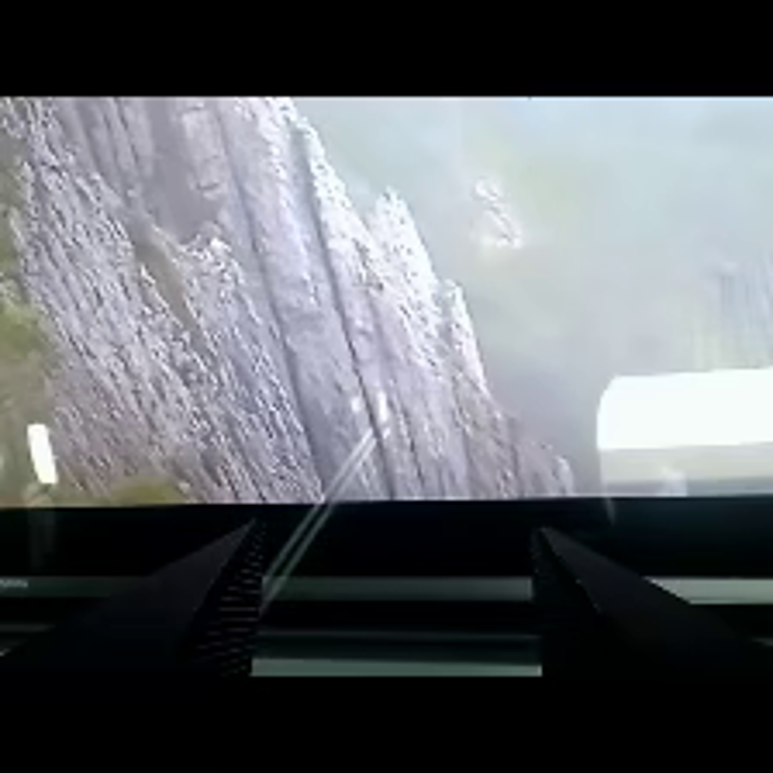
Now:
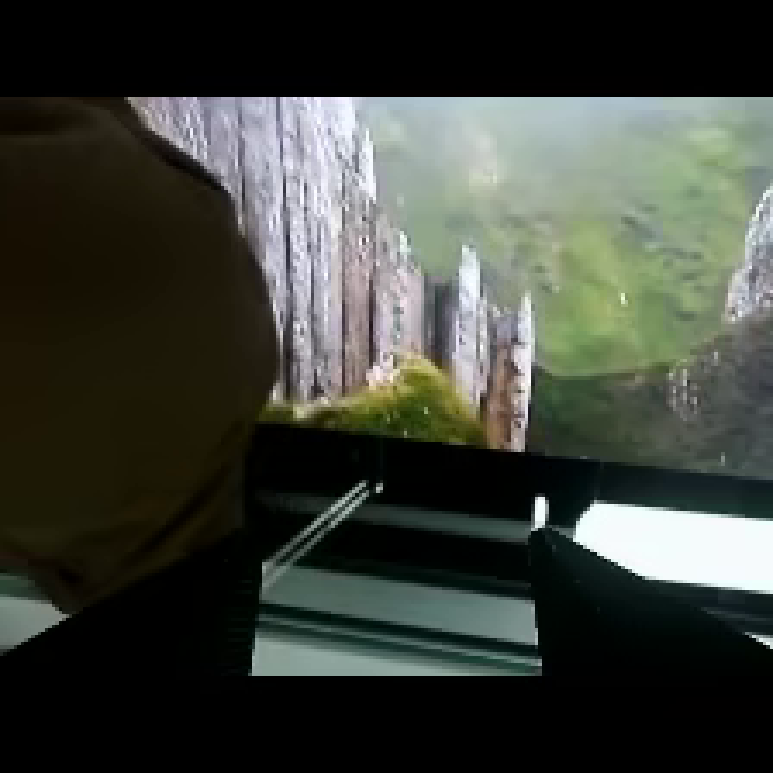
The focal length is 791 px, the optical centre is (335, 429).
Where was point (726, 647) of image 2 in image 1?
on the gripper
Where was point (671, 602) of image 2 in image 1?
on the gripper
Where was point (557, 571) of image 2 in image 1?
on the gripper
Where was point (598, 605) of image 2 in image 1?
on the gripper
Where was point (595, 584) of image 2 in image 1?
on the gripper
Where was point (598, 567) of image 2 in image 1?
on the gripper
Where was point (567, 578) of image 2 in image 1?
on the gripper
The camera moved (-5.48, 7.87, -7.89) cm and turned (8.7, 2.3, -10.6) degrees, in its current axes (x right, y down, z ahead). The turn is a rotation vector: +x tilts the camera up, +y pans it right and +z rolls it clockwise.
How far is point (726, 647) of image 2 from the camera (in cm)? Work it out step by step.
In image 1: it moves with the camera, so can't triangulate
Depth by eye ≈ 10.8 cm
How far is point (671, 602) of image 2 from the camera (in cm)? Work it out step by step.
In image 1: it moves with the camera, so can't triangulate
Depth by eye ≈ 12.4 cm
